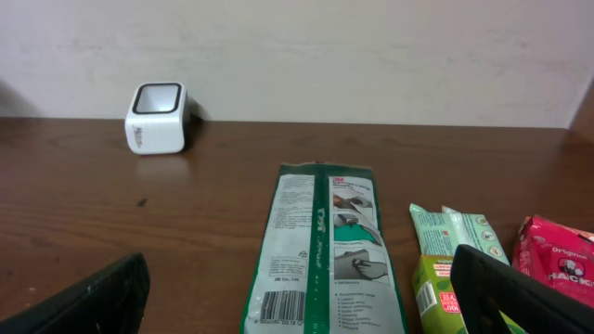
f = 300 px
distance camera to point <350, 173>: 17.2 in
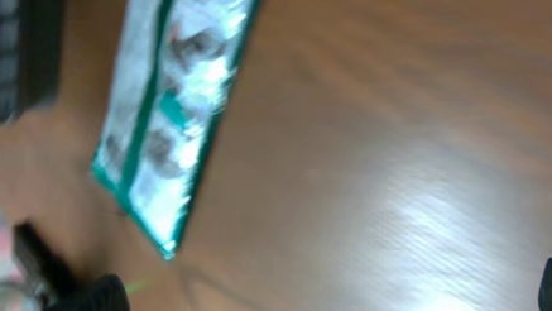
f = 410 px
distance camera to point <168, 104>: 13.1 in
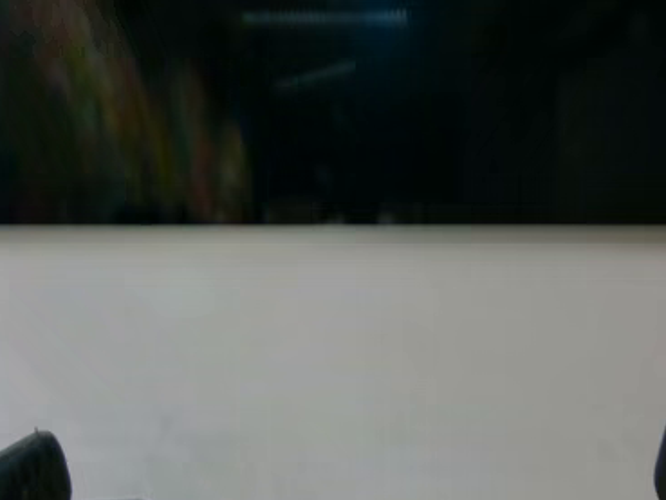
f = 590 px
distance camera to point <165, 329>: 25.7 in
